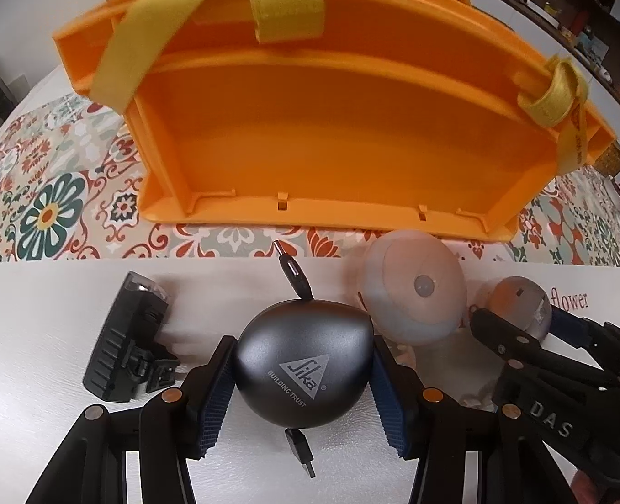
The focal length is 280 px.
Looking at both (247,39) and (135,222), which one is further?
(135,222)

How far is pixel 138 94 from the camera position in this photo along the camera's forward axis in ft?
0.268

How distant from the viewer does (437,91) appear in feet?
0.285

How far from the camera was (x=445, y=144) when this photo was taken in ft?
0.419

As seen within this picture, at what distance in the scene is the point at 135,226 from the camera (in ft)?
0.564

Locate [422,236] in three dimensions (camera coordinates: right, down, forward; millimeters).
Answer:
(68, -10, 160)

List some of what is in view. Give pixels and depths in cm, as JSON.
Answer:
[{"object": "black bike light", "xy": [124, 342], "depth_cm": 11.3}, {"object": "orange compartment tray", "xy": [341, 143], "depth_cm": 13.2}]

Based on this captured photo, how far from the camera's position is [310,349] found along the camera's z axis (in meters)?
0.095

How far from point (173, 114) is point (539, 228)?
33.1 centimetres

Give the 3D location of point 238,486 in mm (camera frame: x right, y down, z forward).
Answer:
(-38, 126, 109)

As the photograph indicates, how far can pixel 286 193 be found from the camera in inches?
6.68

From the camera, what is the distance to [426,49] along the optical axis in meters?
0.077

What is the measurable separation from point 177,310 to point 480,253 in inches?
8.77

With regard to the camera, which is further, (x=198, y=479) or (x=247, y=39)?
(x=198, y=479)

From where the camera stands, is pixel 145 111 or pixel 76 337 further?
pixel 76 337

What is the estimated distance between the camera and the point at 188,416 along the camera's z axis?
0.217 ft

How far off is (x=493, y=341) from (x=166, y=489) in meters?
0.159

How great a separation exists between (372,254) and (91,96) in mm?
162
